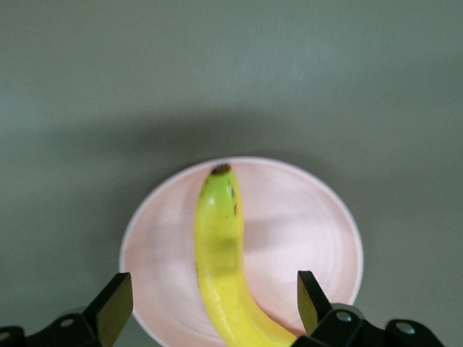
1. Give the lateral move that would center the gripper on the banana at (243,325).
About 1.9 centimeters right, I think.
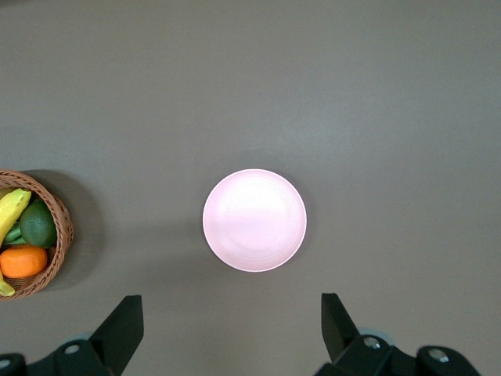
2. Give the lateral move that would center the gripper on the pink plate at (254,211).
About 1.9 centimeters right, I think.
